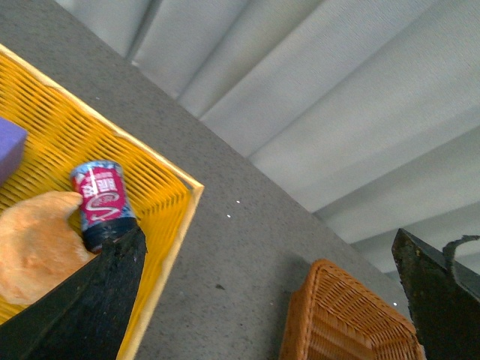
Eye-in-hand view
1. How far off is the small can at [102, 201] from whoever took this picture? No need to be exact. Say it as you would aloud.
Two hundred sixty-five millimetres
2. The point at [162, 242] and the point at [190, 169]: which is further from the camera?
The point at [190, 169]
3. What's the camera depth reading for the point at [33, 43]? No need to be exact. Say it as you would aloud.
Three hundred forty-nine millimetres
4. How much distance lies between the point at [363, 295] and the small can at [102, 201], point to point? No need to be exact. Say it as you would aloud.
Three hundred seventy-three millimetres
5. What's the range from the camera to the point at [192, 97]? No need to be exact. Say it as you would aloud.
Four hundred fifty millimetres
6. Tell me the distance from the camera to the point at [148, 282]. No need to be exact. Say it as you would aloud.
Two hundred fifty-six millimetres
